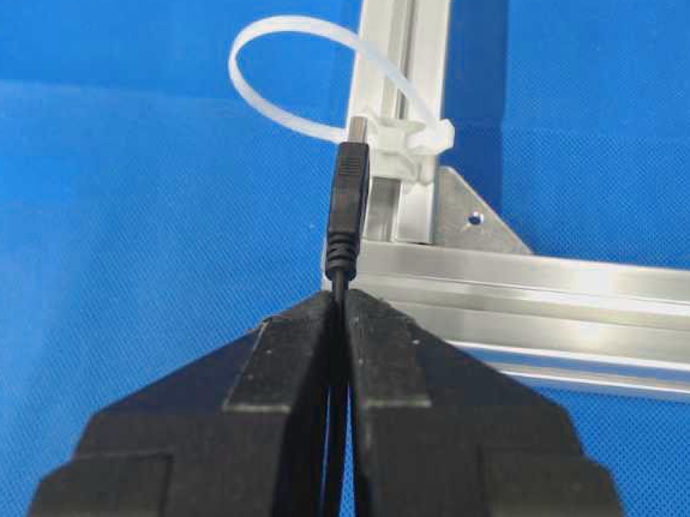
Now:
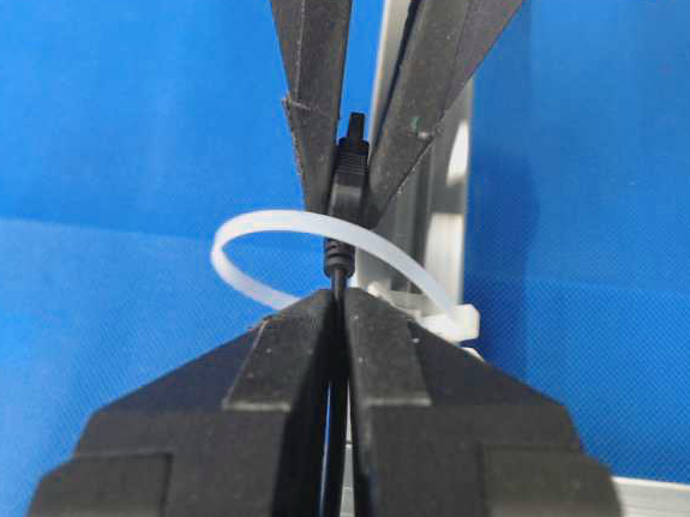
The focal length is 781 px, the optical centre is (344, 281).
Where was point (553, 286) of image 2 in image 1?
[526, 132]
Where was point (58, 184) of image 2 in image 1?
[91, 55]
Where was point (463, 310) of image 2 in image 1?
[443, 125]
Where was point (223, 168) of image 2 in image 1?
hidden
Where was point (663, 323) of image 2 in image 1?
[621, 160]
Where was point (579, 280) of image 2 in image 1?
[548, 127]
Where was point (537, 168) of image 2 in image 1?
[513, 36]
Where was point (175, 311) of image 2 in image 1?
[196, 156]
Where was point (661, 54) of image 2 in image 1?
out of view
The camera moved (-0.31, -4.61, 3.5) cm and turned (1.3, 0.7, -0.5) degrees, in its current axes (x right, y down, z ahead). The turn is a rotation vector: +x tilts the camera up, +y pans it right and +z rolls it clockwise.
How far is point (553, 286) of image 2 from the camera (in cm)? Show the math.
In image 1: (526, 132)
Lens distortion: small
With the camera's turn undone = (526, 132) rotated by (-1.3, -0.7, 0.5) degrees = (516, 152)
Shift in y = 152 − 286 = -134 px
Pixels from centre = 152 − 281 = -129 px
Depth = (focal length × move down − pixels from centre × move ahead) / shift = (781 × (-4.61) − (-129) × 3.5) / (-134) = (-3600.41 − (-451.5)) / (-134) = -3148.91 / (-134) = 23.5 cm
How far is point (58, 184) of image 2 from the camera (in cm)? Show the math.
In image 1: (91, 55)
Lens distortion: small
With the camera's turn undone = (91, 55) rotated by (-1.3, -0.7, 0.5) degrees = (84, 71)
Shift in y = 71 − 184 = -113 px
Pixels from centre = 71 − 281 = -210 px
Depth = (focal length × move down − pixels from centre × move ahead) / shift = (781 × (-4.61) − (-210) × 3.5) / (-113) = (-3600.41 − (-735)) / (-113) = -2865.41 / (-113) = 25.4 cm
